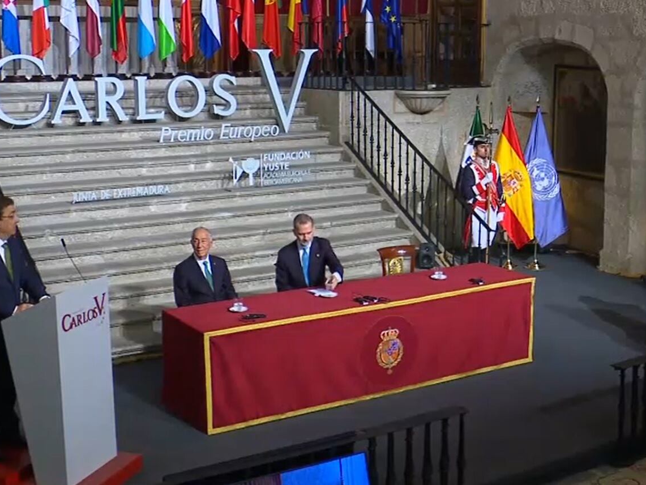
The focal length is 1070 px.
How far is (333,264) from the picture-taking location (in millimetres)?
8063

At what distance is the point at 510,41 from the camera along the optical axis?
1295 centimetres

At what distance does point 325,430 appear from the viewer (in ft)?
22.8

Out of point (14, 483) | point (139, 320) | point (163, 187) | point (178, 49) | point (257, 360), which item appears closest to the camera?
point (14, 483)

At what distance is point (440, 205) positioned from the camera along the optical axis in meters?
12.8

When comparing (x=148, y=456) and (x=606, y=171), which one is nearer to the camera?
(x=148, y=456)

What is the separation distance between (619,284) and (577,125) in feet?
8.38

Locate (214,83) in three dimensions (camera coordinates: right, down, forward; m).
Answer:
(-1.18, -1.73, 11.70)

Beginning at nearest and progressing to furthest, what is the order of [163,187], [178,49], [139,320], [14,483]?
[14,483] → [139,320] → [163,187] → [178,49]

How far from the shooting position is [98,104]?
430 inches

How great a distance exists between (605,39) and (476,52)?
7.13 ft

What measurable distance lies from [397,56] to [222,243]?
14.6 ft

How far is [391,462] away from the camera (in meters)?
5.41

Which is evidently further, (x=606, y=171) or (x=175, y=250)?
(x=606, y=171)

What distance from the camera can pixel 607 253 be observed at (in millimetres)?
11978

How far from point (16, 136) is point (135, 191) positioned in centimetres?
136

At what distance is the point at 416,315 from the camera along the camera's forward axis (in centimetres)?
757

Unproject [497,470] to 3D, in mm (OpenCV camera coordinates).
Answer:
(1026, 1341, 6265)

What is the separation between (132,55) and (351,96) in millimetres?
2986

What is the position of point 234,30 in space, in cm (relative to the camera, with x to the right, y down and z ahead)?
(-104, -249, 1261)

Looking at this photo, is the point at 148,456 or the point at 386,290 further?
the point at 386,290

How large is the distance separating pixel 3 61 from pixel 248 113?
2801 millimetres

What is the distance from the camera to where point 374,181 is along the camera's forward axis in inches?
455
